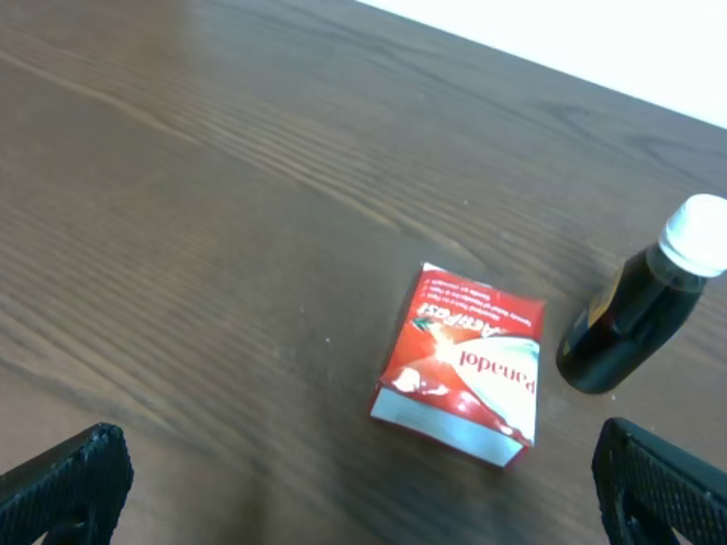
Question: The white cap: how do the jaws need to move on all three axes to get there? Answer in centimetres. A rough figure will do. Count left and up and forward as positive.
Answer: -15, 0, 11

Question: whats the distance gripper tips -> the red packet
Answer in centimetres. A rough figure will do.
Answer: 14

